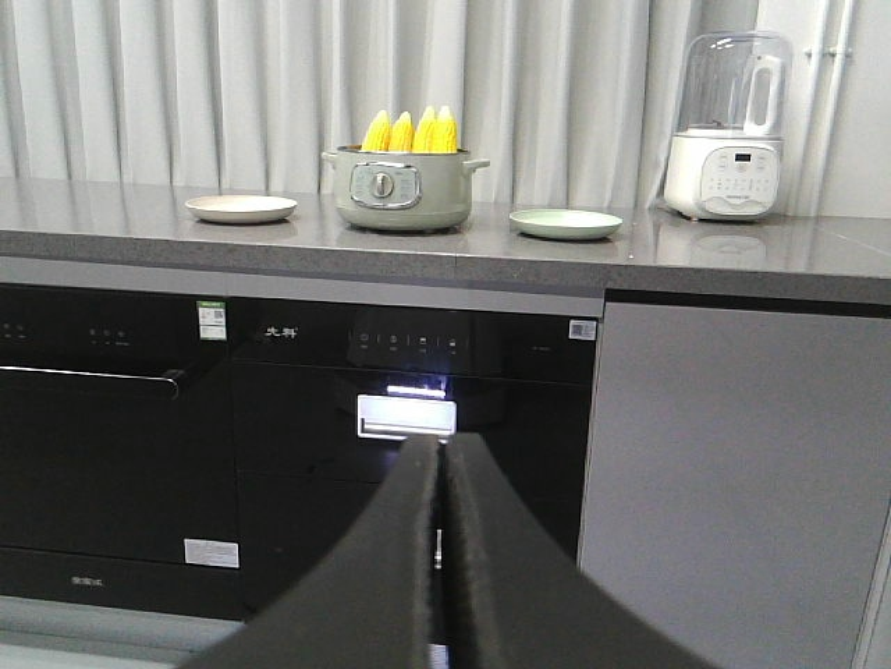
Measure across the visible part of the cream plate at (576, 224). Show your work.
Physical size ≈ 17.5 cm
Endpoints: (515, 224), (620, 224)
Size in pixels = 620 - 515 = 105 px
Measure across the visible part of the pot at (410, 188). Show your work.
Physical size ≈ 23.6 cm
Endpoints: (334, 186), (471, 191)
Size in pixels = √((471 - 334)² + (191 - 186)²) = 137 px
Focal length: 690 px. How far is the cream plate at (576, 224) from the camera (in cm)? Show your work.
Depth = focal length × physical size / size in pixels = 690 × 17.5 / 105 = 115.0 cm
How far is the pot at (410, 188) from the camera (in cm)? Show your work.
Depth = focal length × physical size / size in pixels = 690 × 23.6 / 137 = 118.9 cm
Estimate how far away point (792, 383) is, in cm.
103.7
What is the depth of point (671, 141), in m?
1.499
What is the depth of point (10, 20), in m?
1.676
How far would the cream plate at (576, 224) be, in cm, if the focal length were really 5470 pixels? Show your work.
Depth = focal length × physical size / size in pixels = 5470 × 17.5 / 105 = 911.7 cm
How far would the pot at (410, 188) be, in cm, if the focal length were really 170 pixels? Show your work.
Depth = focal length × physical size / size in pixels = 170 × 23.6 / 137 = 29.3 cm
